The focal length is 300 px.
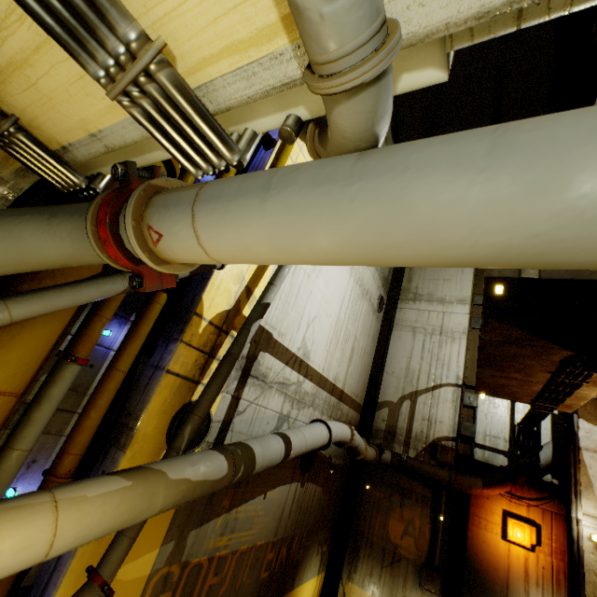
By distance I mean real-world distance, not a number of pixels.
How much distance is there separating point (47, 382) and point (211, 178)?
3871 millimetres

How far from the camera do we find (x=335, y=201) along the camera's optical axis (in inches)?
46.1

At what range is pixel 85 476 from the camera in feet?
12.6

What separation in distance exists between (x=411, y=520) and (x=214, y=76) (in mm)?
12494

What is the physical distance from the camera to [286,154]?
5.73 metres

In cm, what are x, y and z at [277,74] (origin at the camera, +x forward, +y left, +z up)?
(126, 9, 95)

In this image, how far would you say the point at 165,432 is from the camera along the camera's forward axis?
4.38m

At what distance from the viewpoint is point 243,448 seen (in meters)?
4.23

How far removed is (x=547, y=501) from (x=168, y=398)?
36.1 feet

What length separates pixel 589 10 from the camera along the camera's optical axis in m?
8.73

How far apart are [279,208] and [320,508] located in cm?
1054

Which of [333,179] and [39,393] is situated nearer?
[333,179]

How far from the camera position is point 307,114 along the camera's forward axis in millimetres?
1486

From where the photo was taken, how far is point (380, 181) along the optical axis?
108cm

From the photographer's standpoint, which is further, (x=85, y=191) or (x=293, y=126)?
(x=85, y=191)

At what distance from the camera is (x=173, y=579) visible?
4.69m

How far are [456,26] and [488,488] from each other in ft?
37.4

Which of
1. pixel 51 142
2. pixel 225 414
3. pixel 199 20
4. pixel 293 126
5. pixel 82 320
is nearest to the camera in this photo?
pixel 199 20

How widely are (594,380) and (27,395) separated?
331 inches

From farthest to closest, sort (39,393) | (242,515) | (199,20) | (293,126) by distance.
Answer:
(242,515) → (39,393) → (293,126) → (199,20)

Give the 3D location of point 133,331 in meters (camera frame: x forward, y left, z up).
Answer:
(3.96, 2.19, -0.44)

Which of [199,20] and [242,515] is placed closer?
[199,20]

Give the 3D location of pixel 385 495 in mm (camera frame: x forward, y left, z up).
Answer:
(10398, -3038, -6873)
